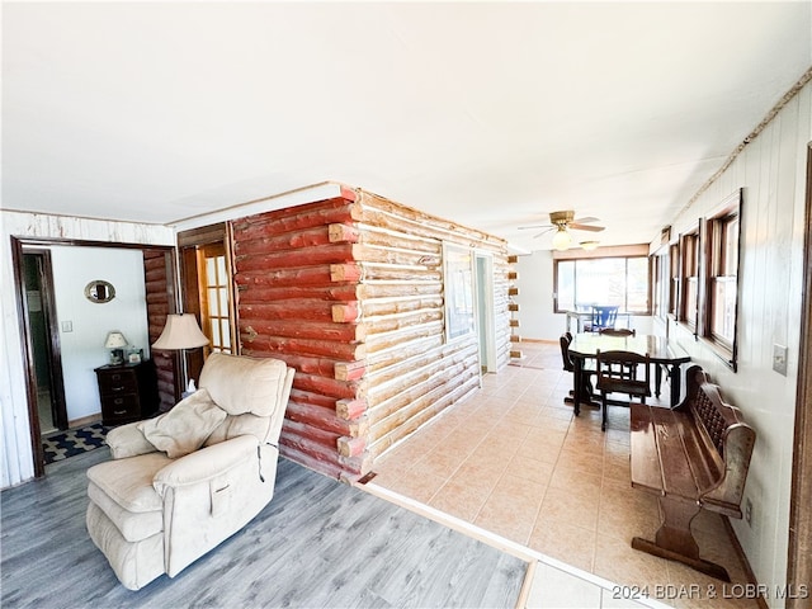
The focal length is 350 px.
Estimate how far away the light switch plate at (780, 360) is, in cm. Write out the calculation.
Opposite edges: (780, 345), (779, 374)
True span ≈ 13.1 cm
Span in the image = √((780 - 779)² + (374 - 345)²) = 29 px
Depth = focal length · true span / span in the image = 350 · 13.1 / 29 = 158.1 cm
